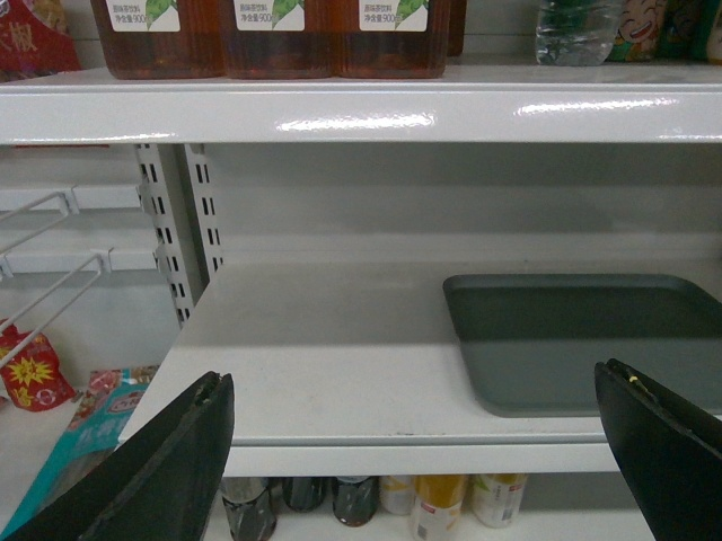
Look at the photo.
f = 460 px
What is the depth value of the spot at (x=395, y=460)? Report lengths in centimetres. No need to be exact. 41 centimeters.
The spot at (x=433, y=345) farther than the spot at (x=115, y=43) by? Report lengths in centimetres. No need to be exact. 23 centimeters.
Which lies at the greater depth: the spot at (x=219, y=25) or the spot at (x=439, y=357)? The spot at (x=439, y=357).
